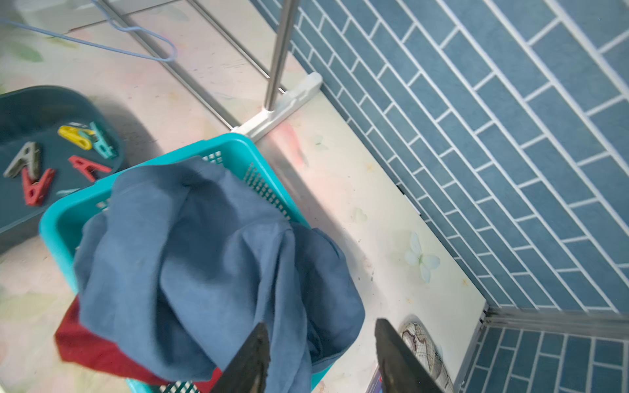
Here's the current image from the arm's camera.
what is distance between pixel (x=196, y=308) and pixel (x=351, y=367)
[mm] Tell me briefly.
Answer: Roughly 344 mm in a straight line.
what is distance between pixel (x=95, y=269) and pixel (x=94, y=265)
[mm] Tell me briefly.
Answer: Roughly 3 mm in a straight line.
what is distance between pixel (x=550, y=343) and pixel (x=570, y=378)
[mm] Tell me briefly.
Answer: Roughly 73 mm in a straight line.
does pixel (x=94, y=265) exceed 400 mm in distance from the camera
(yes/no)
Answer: no
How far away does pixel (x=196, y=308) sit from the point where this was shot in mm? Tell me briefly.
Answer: Close to 195 mm.
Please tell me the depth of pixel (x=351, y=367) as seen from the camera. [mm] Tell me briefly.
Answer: Around 416 mm.
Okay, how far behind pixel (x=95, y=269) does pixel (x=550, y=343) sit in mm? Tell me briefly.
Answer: 275 mm.
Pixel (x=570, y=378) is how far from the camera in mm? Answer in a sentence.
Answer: It's 410 mm away.
